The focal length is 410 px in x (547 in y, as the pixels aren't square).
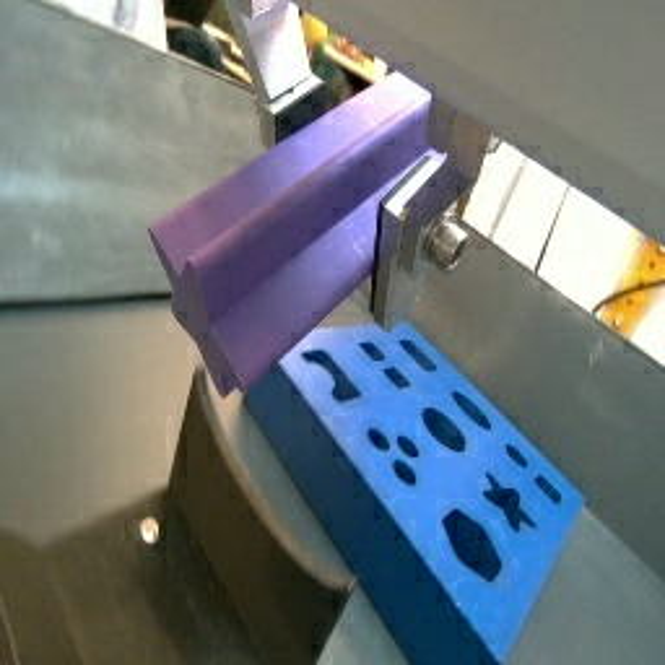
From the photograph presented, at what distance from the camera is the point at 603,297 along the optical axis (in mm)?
527

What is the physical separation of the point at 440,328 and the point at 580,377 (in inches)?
7.01

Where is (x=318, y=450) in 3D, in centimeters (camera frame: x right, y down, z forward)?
(-0.5, 6.4, 29.1)

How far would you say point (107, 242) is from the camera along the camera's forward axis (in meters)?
0.360

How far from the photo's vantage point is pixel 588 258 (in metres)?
0.543

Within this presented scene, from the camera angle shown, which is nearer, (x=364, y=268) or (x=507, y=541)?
(x=364, y=268)

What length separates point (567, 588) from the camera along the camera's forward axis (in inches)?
14.20

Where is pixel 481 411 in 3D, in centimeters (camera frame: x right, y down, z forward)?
(16.0, 6.1, 41.2)

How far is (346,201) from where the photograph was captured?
0.133 meters

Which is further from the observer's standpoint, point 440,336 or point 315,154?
point 440,336

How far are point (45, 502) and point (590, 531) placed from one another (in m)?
0.512

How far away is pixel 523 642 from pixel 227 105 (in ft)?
1.677

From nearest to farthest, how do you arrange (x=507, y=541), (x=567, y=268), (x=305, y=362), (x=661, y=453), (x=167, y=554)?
1. (x=167, y=554)
2. (x=507, y=541)
3. (x=305, y=362)
4. (x=661, y=453)
5. (x=567, y=268)

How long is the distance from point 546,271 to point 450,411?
0.293 metres

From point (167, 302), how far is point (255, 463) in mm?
170

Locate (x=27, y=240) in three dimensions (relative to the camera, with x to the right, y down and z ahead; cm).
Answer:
(-23.2, -5.4, 31.3)

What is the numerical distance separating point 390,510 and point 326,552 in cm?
5.5

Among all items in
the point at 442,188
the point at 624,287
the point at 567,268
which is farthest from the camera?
the point at 567,268

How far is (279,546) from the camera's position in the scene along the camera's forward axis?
0.193 meters

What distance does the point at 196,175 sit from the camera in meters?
0.447

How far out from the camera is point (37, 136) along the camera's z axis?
1.088 feet

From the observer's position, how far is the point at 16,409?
0.250 meters

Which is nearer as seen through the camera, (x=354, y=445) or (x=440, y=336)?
(x=354, y=445)
